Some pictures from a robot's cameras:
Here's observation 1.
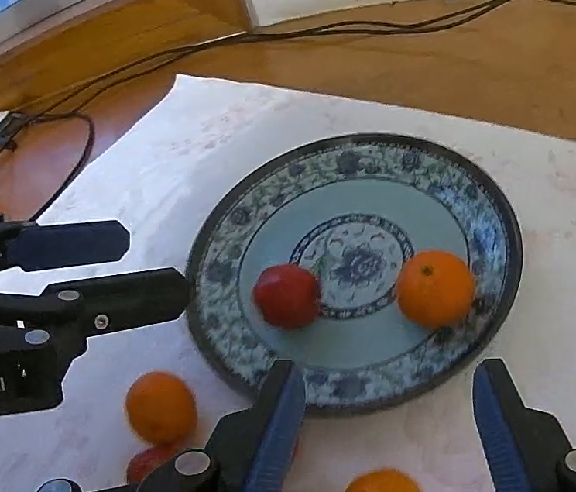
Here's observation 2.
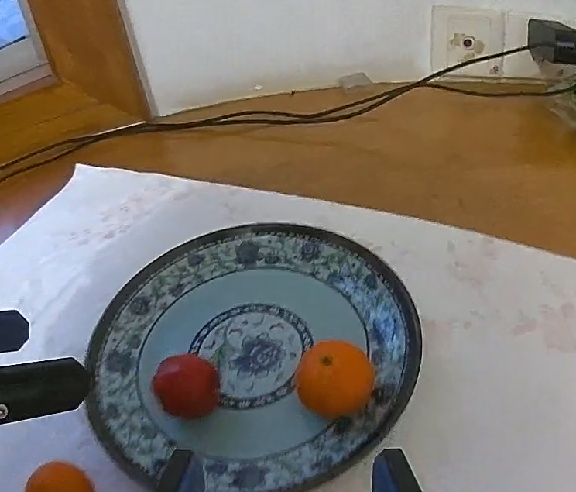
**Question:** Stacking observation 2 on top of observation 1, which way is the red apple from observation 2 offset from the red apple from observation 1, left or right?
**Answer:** left

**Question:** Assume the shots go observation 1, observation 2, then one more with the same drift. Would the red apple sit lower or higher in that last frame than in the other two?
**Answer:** lower

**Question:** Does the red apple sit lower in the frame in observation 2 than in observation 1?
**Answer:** yes

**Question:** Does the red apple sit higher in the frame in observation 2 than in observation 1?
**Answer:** no

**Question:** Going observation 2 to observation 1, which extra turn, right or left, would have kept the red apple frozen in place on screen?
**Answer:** right

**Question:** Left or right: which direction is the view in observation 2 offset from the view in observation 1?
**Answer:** right

